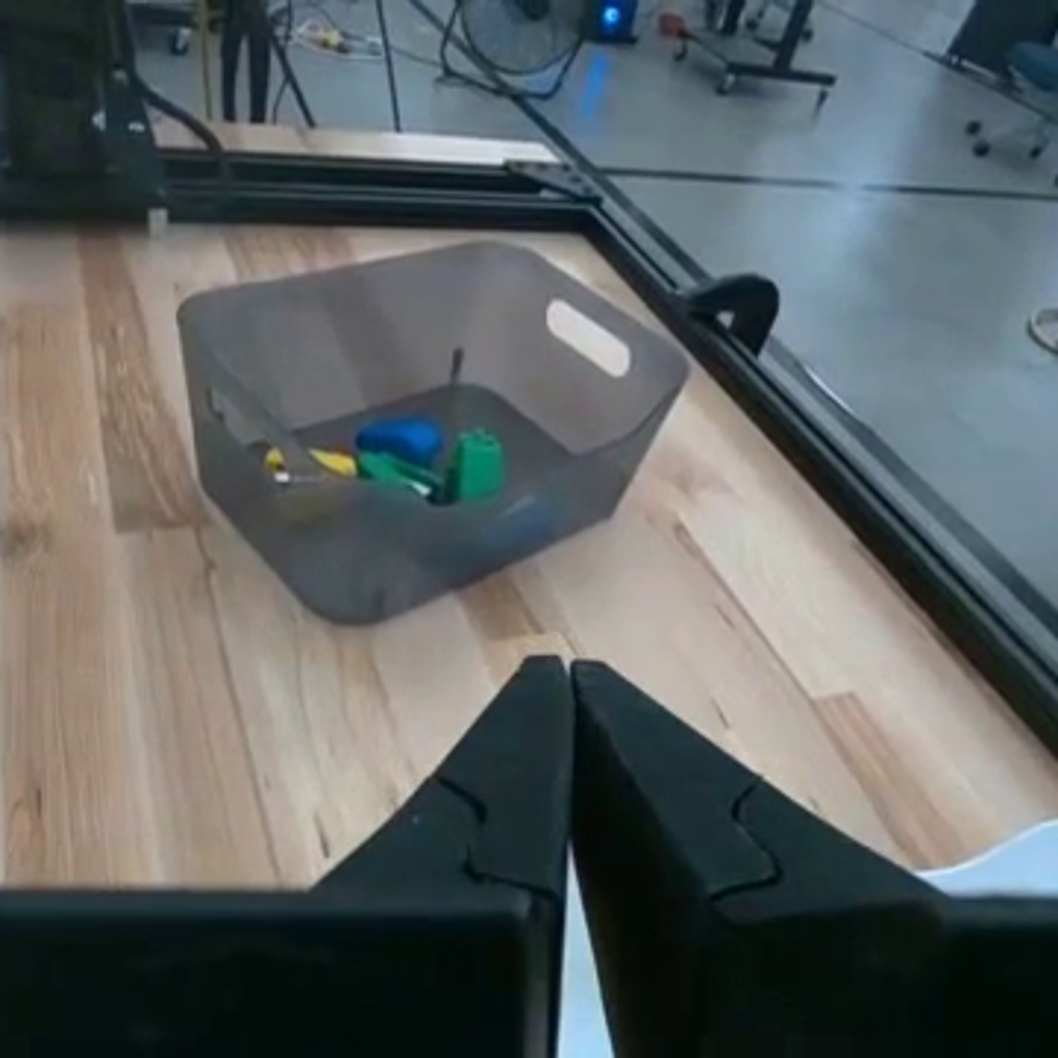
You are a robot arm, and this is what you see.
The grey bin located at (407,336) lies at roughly 0.487 meters from the camera.
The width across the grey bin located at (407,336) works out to 0.215 meters.
